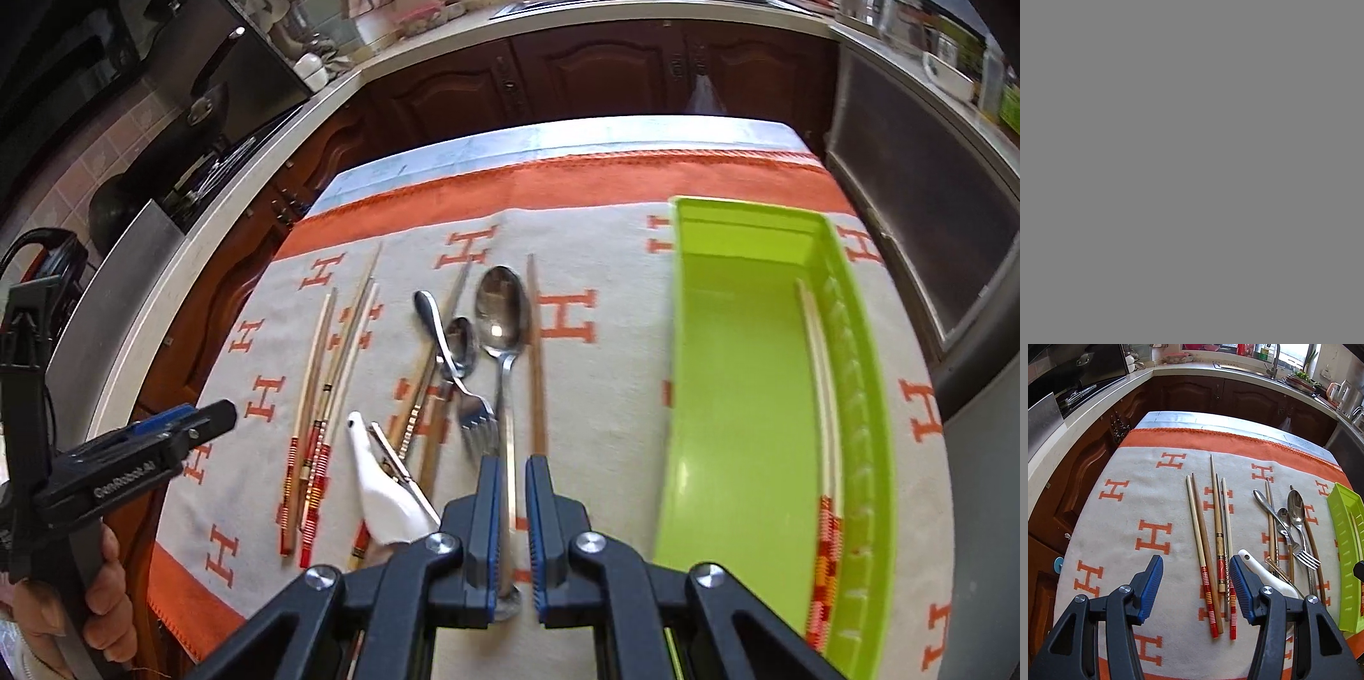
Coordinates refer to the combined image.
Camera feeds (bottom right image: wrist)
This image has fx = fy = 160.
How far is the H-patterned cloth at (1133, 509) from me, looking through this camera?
223 millimeters
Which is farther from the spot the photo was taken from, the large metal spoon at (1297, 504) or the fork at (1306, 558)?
the large metal spoon
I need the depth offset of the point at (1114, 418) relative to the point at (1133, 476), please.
121 millimeters
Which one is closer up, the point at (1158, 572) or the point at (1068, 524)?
the point at (1158, 572)
